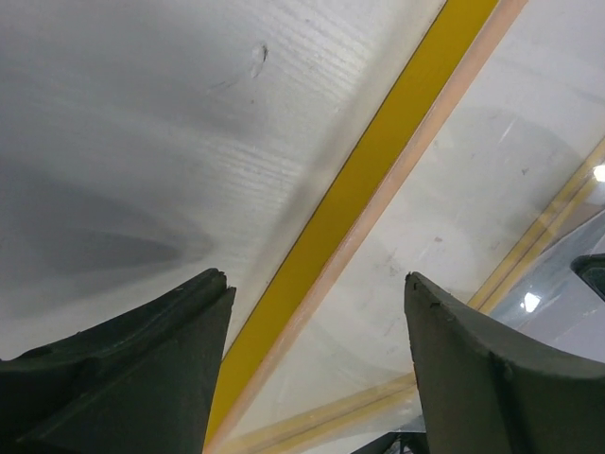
Which has more distance from the camera: pixel <25, 90> or pixel <233, 414>?
Pixel <233, 414>.
Estimate how far pixel <65, 94> lies from pixel <84, 263> in the physical scene. Report lengths in cm.
5.3 cm.
From this vantage point, how far off is pixel <148, 410>, in cm?
8.6 cm.
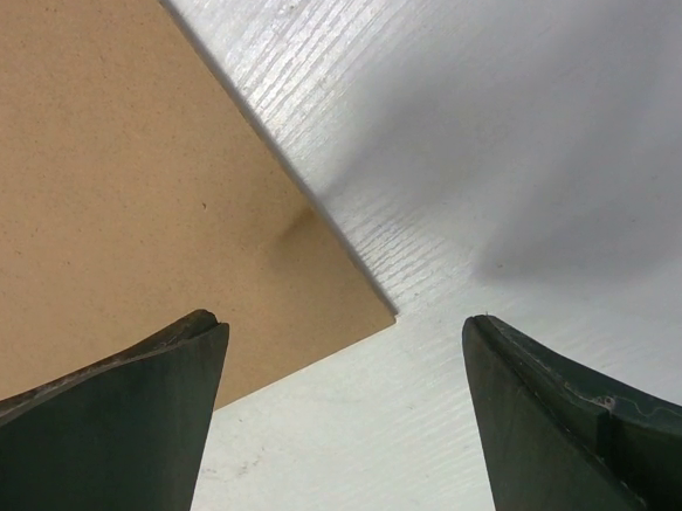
Which has more distance from the camera: pixel <536, 320> or pixel <491, 116>?
Pixel <536, 320>.
Estimate how far pixel <497, 370> lies from pixel <491, 116> in the physical scene. Report lengths in cm.
6.9 cm.
From this vantage point, how far off is pixel <247, 396>, in cm?
21.2 cm.
